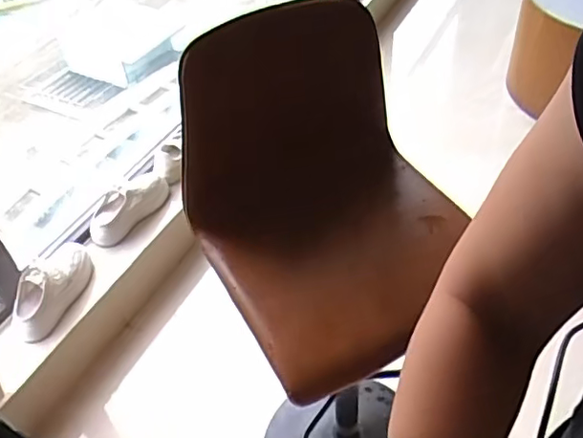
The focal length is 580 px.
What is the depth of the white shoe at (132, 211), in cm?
168.7
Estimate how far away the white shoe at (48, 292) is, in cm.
145.7
